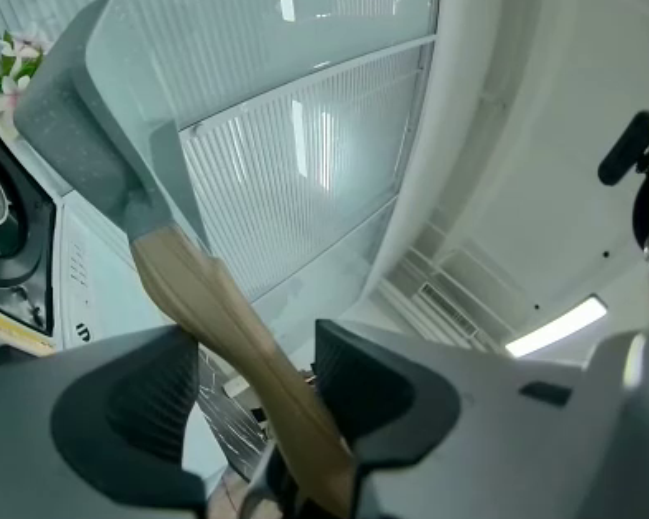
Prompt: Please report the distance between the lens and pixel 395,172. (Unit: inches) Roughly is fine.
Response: 62 inches

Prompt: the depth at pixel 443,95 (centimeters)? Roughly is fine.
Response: 128 centimeters

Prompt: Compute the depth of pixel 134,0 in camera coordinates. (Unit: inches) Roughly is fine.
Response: 8 inches

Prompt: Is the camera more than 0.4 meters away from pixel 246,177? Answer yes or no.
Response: Yes

